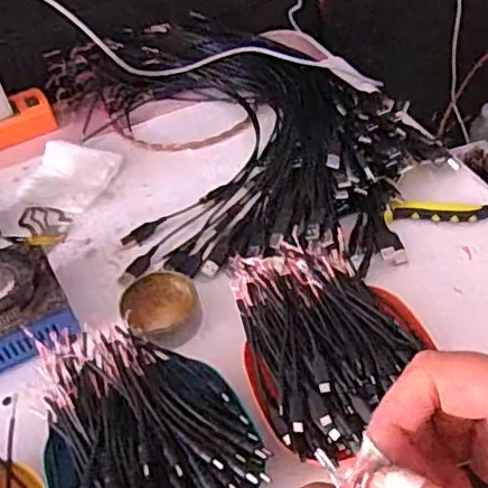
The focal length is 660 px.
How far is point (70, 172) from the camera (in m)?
0.678
